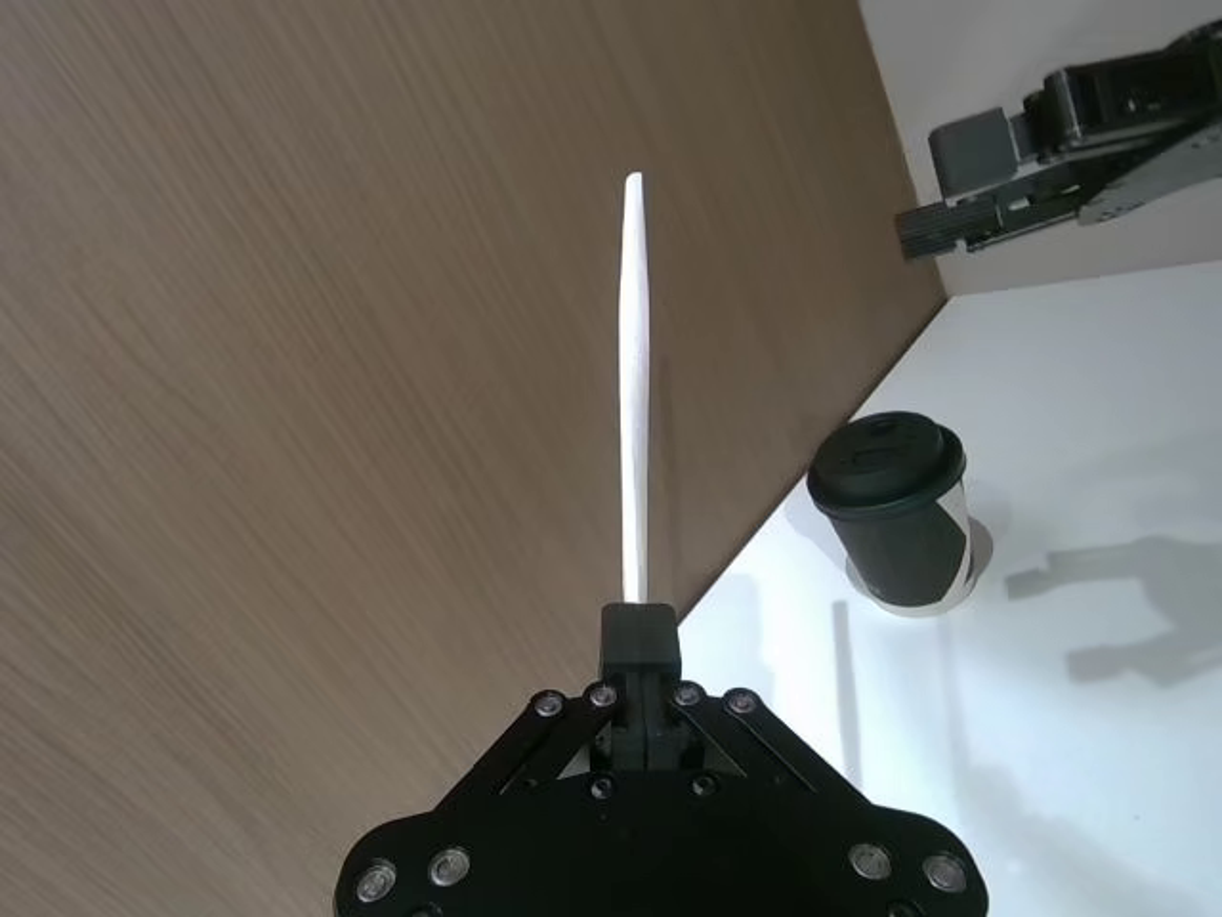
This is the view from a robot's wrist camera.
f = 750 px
Measure the width of the cup at (884, 476) from the image.
(A) 7.5 cm
(B) 31.6 cm
(C) 15.4 cm
(D) 64.8 cm
Answer:
(A) 7.5 cm
Along whichever side is longest, how long is the cup at (884, 476)?
(A) 55.9 cm
(B) 26.0 cm
(C) 12.1 cm
Answer:
(C) 12.1 cm
